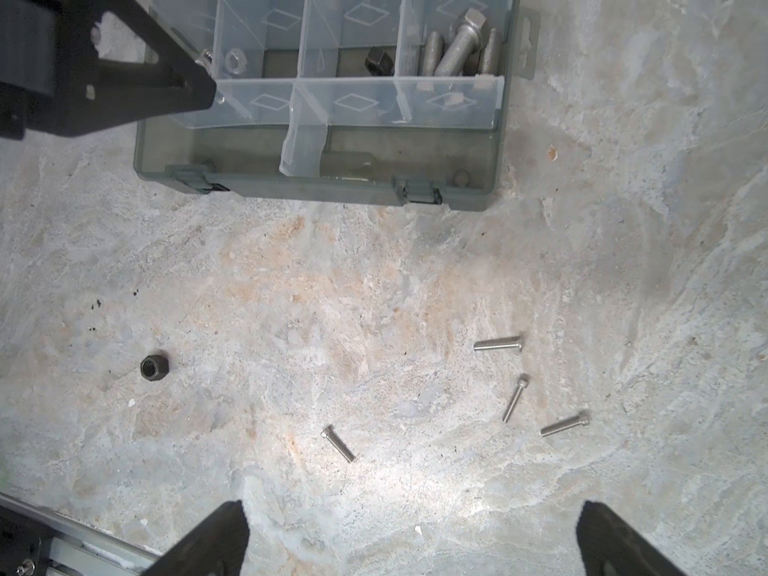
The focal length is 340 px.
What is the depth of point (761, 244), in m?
0.236
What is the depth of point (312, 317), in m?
0.304
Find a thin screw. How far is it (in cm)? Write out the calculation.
Location: (523, 378)
Opposite edges: (506, 422), (525, 375)
Span in pixels = sqrt((525 - 506)**2 + (422 - 375)**2) = 51 px
True span ~ 3.8 cm
Depth = focal length * true span / span in pixels = 340 * 3.8 / 51 = 25.3 cm
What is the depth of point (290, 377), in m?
0.308
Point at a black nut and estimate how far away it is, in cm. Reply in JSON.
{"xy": [155, 366], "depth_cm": 32.5}
